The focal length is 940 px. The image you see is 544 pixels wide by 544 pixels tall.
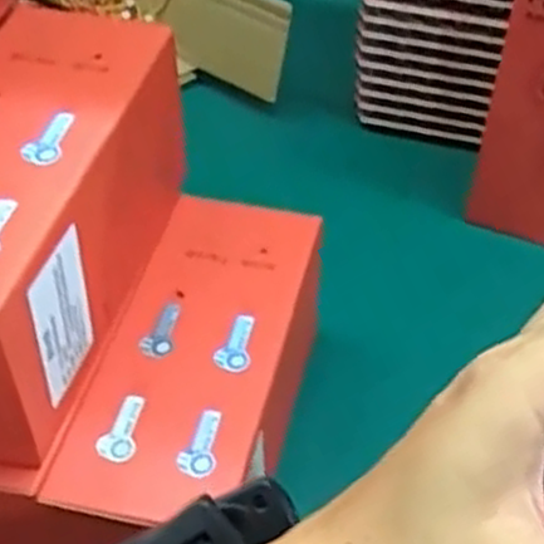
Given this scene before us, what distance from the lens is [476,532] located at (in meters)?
0.207

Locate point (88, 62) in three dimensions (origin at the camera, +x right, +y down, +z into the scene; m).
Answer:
(-0.077, -0.088, 0.408)

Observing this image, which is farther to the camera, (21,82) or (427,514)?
(21,82)

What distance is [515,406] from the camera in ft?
0.706

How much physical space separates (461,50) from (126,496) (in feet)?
1.238

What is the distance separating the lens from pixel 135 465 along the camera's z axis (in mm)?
365

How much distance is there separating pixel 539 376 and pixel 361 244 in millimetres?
398

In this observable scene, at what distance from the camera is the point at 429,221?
0.594 m

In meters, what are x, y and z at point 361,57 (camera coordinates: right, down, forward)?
(0.059, -0.139, 0.627)

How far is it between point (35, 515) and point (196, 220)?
0.169m

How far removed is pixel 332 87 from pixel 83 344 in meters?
0.346

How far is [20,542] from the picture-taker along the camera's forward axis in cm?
37.5

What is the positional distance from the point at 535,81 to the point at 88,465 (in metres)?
0.312

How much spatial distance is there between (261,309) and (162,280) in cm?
4.9

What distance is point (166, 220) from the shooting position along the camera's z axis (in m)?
0.458

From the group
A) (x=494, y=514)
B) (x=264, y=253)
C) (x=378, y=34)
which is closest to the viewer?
(x=494, y=514)

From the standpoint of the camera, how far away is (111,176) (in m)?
0.384

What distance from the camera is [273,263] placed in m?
0.441

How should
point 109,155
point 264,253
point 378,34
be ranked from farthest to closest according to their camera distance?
point 378,34
point 264,253
point 109,155

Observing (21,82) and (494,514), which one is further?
(21,82)

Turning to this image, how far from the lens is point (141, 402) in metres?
0.384

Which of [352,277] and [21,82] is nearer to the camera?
[21,82]

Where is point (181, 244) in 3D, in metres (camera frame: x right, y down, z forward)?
(-0.043, -0.013, 0.450)
